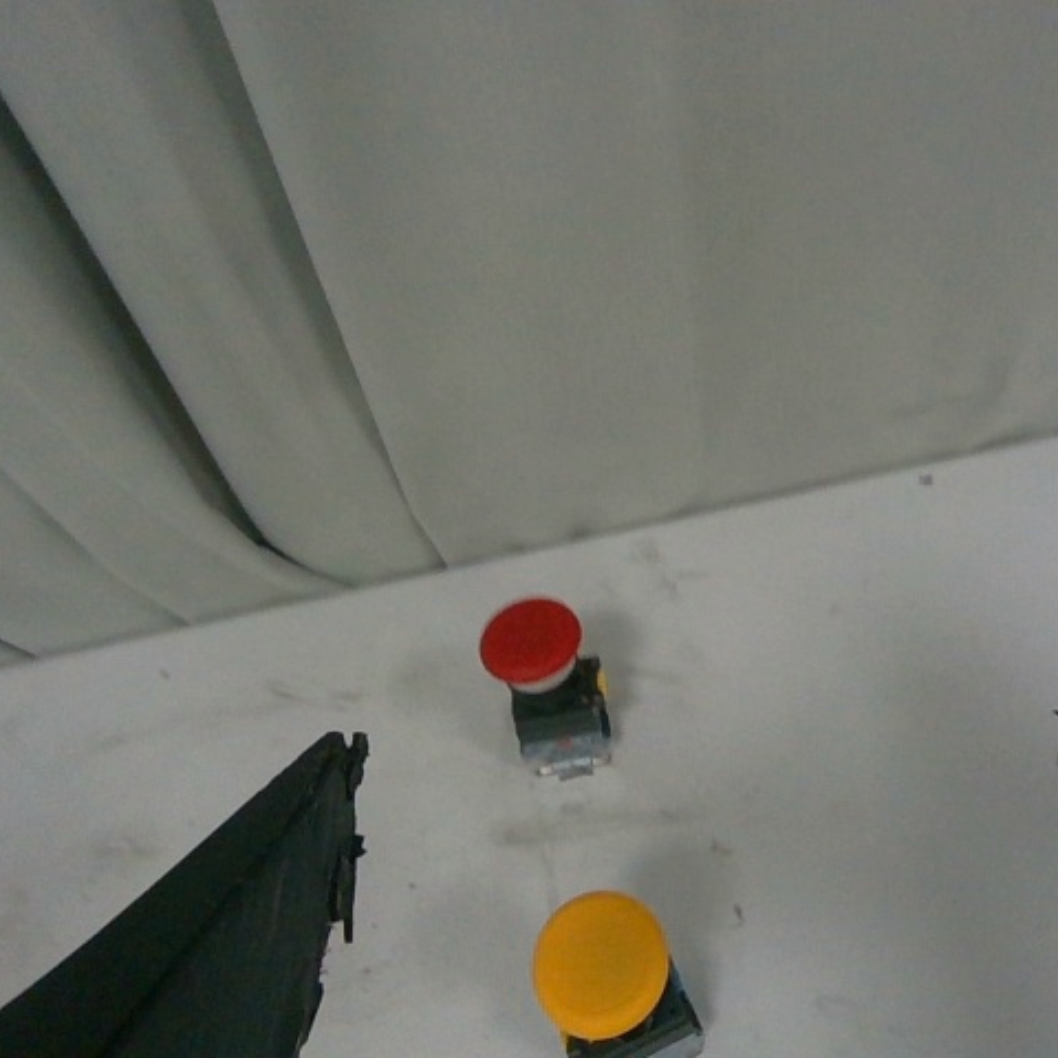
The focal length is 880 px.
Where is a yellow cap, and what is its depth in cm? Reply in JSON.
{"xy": [600, 948], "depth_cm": 24.0}
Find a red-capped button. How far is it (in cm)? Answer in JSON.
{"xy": [532, 640], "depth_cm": 32.0}
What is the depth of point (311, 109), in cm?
25.3
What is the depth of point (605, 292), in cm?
32.1
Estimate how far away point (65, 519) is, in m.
0.36
